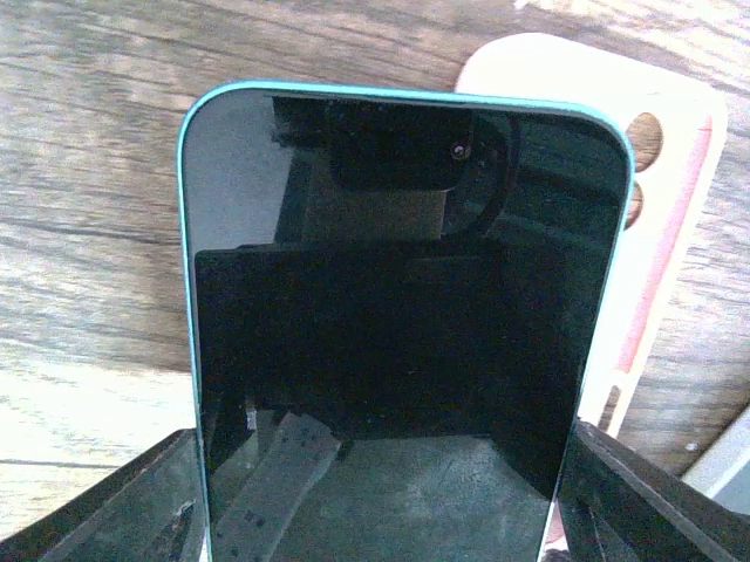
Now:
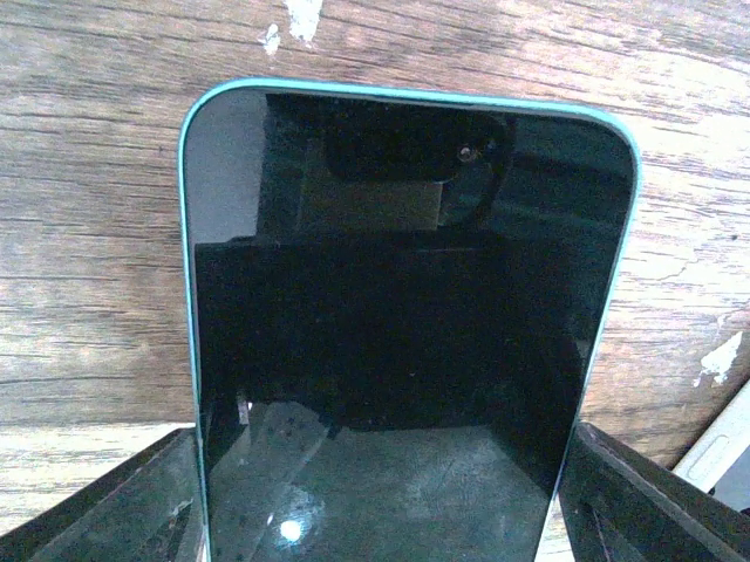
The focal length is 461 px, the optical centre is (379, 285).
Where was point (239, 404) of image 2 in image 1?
moved
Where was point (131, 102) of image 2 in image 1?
[415, 31]
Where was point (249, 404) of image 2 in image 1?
moved
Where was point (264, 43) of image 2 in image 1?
[515, 0]
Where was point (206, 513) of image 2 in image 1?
moved
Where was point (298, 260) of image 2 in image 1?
moved
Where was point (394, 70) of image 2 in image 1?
[598, 37]
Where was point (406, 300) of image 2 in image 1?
moved
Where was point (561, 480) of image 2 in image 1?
on the gripper
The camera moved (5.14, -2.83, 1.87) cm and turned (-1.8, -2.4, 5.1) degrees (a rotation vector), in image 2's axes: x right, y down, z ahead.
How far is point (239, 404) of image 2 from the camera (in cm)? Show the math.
In image 1: it moved, so can't triangulate
Depth by eye ~ 8.2 cm
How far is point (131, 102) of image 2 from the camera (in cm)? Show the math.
In image 1: (415, 31)
Lens distortion: small
With the camera's turn undone = (415, 31) rotated by (1.8, 2.4, -5.1) degrees = (411, 8)
Shift in x = 411 - 131 = 280 px
Pixels from centre = 411 - 379 = 32 px
Depth = (focal length * move right - pixels from centre * move ahead) / shift = (461 * 5.14 - 32 * 1.87) / 280 = (2369.54 - 59.84) / 280 = 2309.7 / 280 = 8.2 cm
